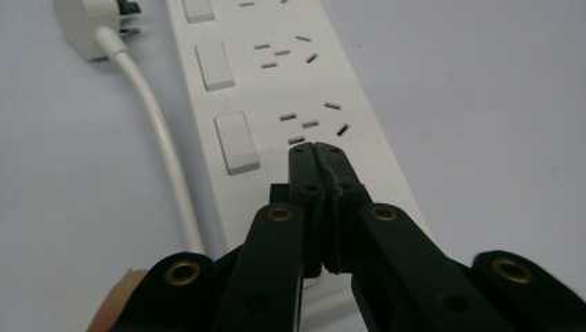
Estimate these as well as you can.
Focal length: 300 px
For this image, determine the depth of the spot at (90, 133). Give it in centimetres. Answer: 15.4 cm.
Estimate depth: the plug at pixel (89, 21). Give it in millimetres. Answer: 147 mm.
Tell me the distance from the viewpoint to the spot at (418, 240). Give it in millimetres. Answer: 66 mm.
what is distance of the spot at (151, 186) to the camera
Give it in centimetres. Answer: 14.8 cm.
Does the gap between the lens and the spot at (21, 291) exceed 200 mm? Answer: No.
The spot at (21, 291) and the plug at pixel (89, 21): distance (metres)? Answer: 0.126 m.
